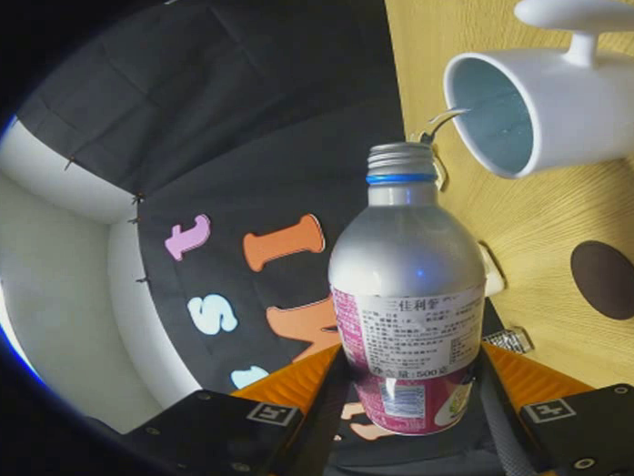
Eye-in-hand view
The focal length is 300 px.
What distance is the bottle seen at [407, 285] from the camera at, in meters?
Around 0.094 meters.

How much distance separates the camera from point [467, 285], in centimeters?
Somewhere near 9.5 centimeters.

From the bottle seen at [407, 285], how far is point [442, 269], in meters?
Approximately 0.013 meters.

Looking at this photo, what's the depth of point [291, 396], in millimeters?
The depth is 97 millimeters.

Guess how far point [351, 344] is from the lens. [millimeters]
Roughly 116 millimeters.

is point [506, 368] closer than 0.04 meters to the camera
No.

